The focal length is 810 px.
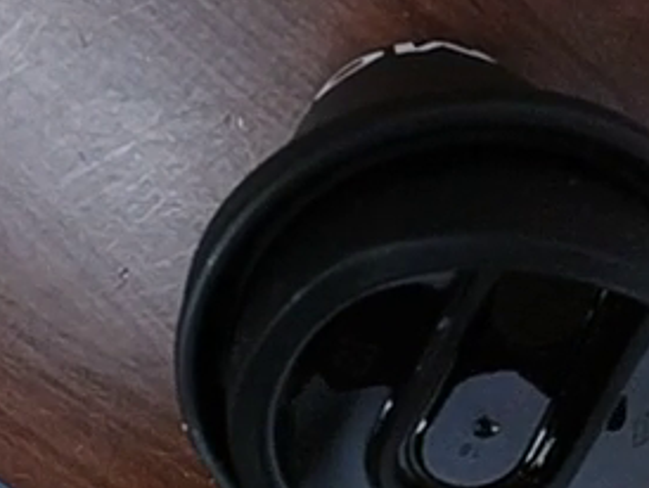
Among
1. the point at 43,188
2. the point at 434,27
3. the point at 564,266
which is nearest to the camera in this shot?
the point at 564,266

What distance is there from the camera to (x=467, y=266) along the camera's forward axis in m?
0.090

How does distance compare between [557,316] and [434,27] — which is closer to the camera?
[557,316]

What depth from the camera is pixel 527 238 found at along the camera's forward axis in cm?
8.8

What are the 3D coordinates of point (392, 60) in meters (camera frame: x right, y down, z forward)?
(0.016, -0.043, 0.185)

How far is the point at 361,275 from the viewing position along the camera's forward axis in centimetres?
9.2

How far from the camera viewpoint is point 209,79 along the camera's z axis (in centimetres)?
20.9

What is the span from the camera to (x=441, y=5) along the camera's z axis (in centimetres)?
19.8

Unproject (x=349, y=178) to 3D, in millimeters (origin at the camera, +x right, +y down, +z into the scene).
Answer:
(3, -8, 102)

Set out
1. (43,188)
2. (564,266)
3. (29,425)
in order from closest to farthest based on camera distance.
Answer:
1. (564,266)
2. (43,188)
3. (29,425)

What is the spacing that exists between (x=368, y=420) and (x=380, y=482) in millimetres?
10

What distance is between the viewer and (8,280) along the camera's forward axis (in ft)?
0.784

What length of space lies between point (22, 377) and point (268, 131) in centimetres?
12.2

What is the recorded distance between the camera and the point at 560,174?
97mm

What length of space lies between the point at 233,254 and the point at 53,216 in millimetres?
140

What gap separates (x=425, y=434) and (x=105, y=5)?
148 mm

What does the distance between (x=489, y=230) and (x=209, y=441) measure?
0.174 ft

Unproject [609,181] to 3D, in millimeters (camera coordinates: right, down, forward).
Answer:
(37, -8, 99)

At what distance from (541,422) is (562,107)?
42 mm

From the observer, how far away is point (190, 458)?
26.6 centimetres

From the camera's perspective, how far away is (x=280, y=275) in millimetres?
99

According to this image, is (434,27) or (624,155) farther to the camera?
(434,27)

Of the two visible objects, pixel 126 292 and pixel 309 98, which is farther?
pixel 126 292
